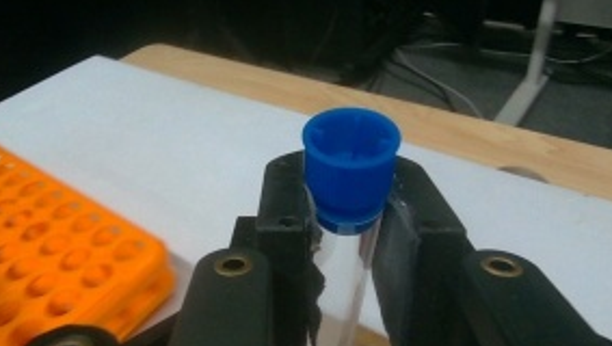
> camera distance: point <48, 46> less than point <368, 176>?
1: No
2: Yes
1: No
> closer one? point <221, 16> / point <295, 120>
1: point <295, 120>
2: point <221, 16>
1: point <295, 120>
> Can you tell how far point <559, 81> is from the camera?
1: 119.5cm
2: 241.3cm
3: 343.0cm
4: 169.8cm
4: 169.8cm
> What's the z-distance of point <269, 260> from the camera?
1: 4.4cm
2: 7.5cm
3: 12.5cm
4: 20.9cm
2: 7.5cm
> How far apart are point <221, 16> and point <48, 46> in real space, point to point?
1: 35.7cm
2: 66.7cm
2: 66.7cm
